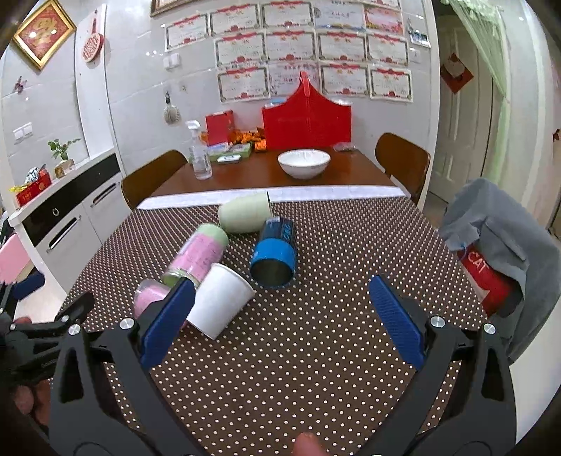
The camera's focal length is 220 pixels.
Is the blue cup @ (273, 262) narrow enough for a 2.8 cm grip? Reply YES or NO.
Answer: NO
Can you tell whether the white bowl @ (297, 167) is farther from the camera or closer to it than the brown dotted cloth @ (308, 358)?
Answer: farther
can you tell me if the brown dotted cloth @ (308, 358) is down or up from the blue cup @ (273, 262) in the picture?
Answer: down
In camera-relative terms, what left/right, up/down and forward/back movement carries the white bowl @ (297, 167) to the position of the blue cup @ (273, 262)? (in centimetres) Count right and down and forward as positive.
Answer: (-5.7, 21.0, -32.7)
